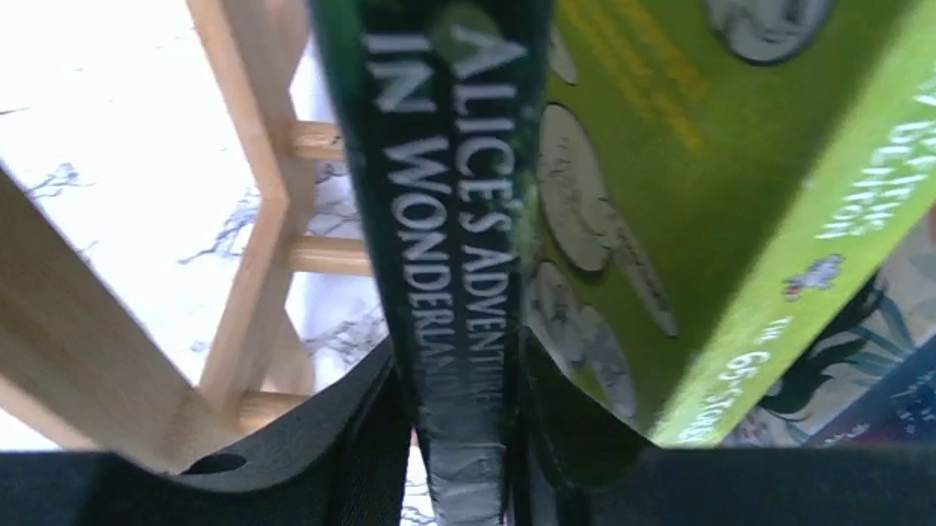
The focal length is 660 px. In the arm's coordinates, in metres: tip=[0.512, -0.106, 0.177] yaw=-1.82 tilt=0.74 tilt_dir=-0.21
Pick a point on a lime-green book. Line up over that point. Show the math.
Lime-green book: pixel (811, 32)
Spot straight below the gripper: (458, 337)
Error right in the image ≈ 0.041 m
Error up in the image ≈ 0.052 m
Image right, in the arm's axes = (cos(yaw), sin(yaw)) = (cos(-1.82), sin(-1.82)) = (-0.247, -0.969)
Image up, in the arm's axes = (-sin(yaw), cos(yaw)) = (0.969, -0.247)
Move = error right · image right + error up · image up = 0.041 · (-0.247, -0.969) + 0.052 · (0.969, -0.247) = (0.040, -0.053) m
Target = tip + move = (0.512, -0.106) + (0.040, -0.053) = (0.552, -0.159) m
Distance to move = √(0.040² + (-0.053)²) = 0.066 m
Lined up already (within 0.02 m)? 0.066 ≥ 0.02, so no
